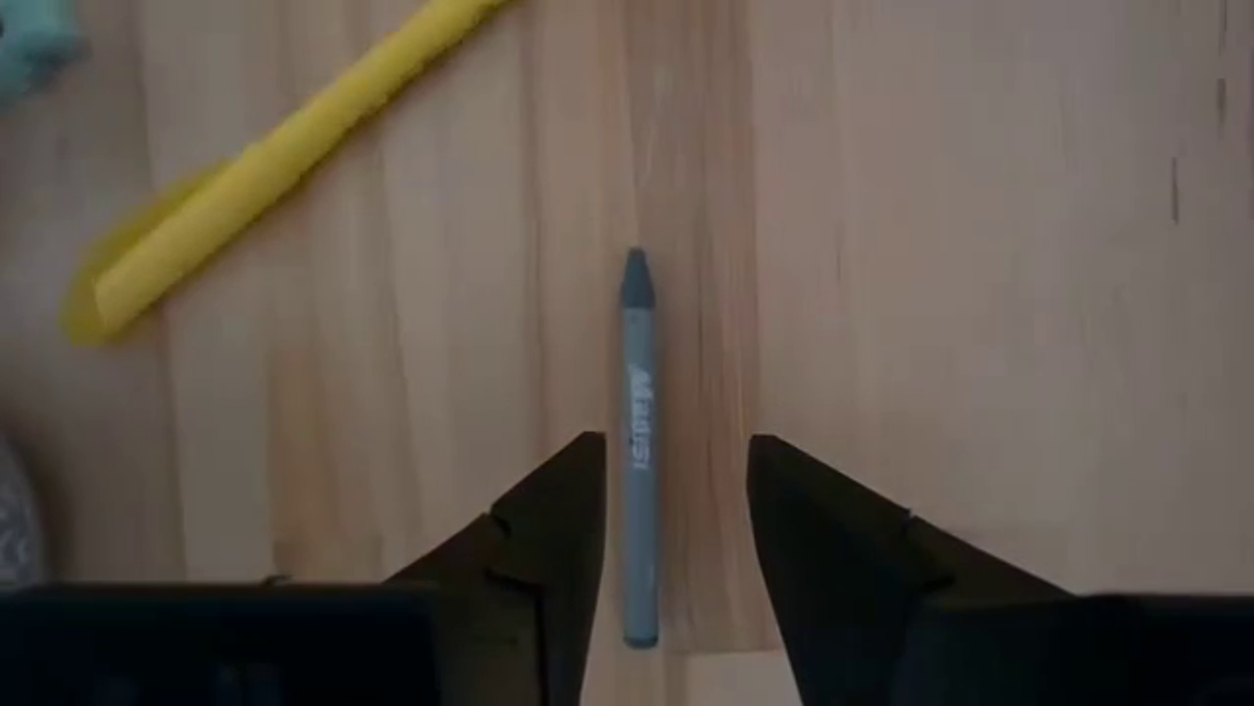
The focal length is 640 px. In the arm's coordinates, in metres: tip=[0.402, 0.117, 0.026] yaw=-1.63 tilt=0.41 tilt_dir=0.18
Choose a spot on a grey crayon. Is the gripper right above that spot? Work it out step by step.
Grey crayon: at (635, 442)
Spot straight below the gripper: (692, 450)
Offset right in the picture ≈ -0.013 m
Offset up in the picture ≈ 0.001 m
Picture right, in the arm's axes = (cos(yaw), sin(yaw)) = (cos(-1.63), sin(-1.63)) = (-0.059, -0.998)
Picture up, in the arm's axes = (-sin(yaw), cos(yaw)) = (0.998, -0.059)
Move = offset right · picture right + offset up · picture up = -0.013 · (-0.059, -0.998) + 0.001 · (0.998, -0.059) = (0.002, 0.013) m
New position = tip + move = (0.402, 0.117) + (0.002, 0.013) = (0.404, 0.130) m
Length of the move = √(0.002² + 0.013²) = 0.013 m
Lined up (within 0.02 m)? 0.013 < 0.02, so yes
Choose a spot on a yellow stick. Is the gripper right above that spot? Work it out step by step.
Yellow stick: at (255, 167)
Spot straight below the gripper: (692, 450)
Offset right in the picture ≈ -0.096 m
Offset up in the picture ≈ 0.063 m
Picture right, in the arm's axes = (cos(yaw), sin(yaw)) = (cos(-1.63), sin(-1.63)) = (-0.059, -0.998)
Picture up, in the arm's axes = (-sin(yaw), cos(yaw)) = (0.998, -0.059)
Move = offset right · picture right + offset up · picture up = -0.096 · (-0.059, -0.998) + 0.063 · (0.998, -0.059) = (0.069, 0.092) m
New position = tip + move = (0.402, 0.117) + (0.069, 0.092) = (0.471, 0.209) m
Length of the move = √(0.069² + 0.092²) = 0.115 m
Lined up (within 0.02 m)? 0.115 ≥ 0.02, so no
